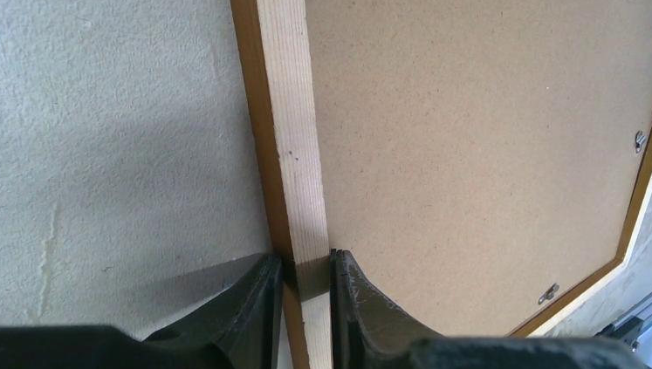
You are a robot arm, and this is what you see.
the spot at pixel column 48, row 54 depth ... 95 millimetres
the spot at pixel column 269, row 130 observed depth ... 120 millimetres
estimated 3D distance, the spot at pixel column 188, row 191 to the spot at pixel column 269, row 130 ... 34 millimetres
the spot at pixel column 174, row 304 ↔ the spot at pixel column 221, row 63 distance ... 86 millimetres
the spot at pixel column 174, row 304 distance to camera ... 134 millimetres
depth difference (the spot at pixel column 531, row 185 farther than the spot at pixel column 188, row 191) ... 100 millimetres
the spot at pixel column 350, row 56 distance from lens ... 133 millimetres
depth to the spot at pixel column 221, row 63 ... 117 millimetres
